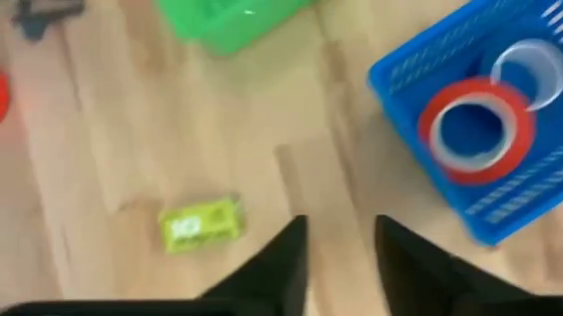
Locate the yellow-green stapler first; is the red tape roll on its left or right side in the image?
right
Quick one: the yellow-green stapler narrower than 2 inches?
yes
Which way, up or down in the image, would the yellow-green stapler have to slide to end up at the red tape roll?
up
